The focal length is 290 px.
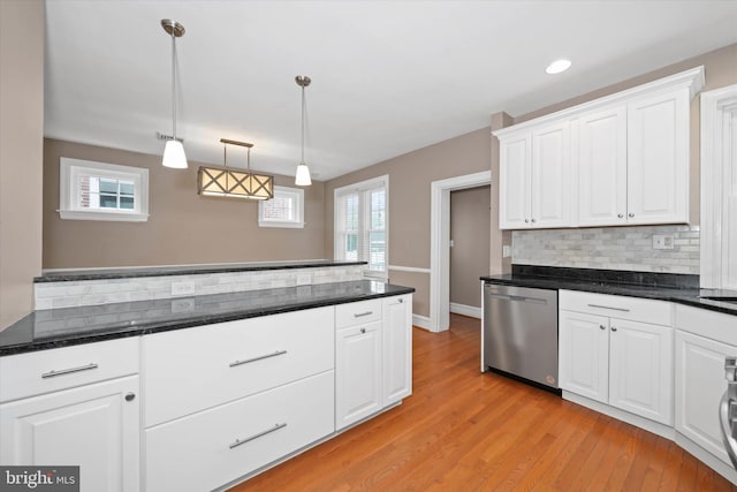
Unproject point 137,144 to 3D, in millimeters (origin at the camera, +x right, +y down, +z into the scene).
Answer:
(-3195, -1402, 4062)

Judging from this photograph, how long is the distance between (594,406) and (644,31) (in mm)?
2634

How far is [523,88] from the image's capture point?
264 centimetres

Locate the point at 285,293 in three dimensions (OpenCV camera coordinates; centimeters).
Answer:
(-57, 33, 202)

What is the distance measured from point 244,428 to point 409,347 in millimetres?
1228

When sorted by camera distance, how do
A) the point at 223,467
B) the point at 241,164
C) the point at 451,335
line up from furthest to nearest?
1. the point at 241,164
2. the point at 451,335
3. the point at 223,467

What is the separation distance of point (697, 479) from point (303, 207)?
231 inches

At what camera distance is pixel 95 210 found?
405cm

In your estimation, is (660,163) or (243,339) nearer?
(243,339)

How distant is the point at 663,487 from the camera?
1525mm

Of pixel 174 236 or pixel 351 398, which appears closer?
pixel 351 398

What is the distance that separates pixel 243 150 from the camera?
443 centimetres

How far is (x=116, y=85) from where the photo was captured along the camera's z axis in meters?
2.58

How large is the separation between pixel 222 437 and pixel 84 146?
4.67 meters

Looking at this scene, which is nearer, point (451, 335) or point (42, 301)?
point (42, 301)

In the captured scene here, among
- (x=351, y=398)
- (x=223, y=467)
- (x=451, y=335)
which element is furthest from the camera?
(x=451, y=335)

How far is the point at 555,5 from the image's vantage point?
1.70 metres

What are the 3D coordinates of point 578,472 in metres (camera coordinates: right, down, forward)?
(1.17, 1.26, 1.64)

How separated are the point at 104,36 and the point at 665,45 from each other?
383 centimetres

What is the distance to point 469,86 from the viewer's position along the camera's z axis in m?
2.63

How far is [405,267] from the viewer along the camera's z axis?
4539 mm

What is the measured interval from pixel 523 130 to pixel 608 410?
95.0 inches

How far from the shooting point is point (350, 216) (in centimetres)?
579
